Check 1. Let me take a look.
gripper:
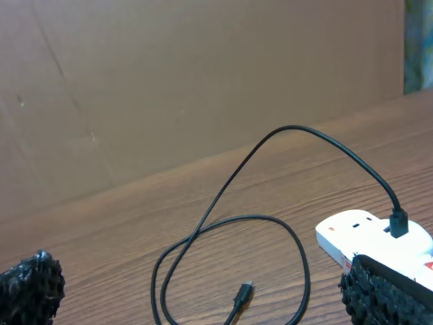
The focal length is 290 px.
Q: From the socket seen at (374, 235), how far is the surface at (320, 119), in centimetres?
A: 42.2 cm
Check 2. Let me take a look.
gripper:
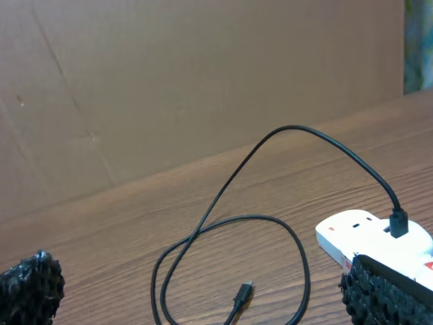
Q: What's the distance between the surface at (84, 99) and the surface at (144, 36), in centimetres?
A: 16.9 cm
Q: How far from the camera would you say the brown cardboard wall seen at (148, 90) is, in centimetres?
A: 57.6 cm
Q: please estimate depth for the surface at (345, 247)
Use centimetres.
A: 29.2 cm
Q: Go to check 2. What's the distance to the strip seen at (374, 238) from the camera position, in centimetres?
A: 25.9 cm
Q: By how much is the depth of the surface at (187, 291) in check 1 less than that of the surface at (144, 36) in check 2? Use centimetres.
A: 21.1 cm
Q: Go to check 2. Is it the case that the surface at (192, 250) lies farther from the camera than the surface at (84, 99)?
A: no
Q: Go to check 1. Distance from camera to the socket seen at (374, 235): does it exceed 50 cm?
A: no
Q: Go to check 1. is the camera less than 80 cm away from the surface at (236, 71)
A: yes
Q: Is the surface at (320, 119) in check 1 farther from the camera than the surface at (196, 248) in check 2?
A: yes
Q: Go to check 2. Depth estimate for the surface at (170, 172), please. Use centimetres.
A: 62.0 cm
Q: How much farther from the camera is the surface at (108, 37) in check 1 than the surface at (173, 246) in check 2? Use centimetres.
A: 13.1 cm
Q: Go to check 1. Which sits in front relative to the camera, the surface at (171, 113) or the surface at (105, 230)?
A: the surface at (105, 230)
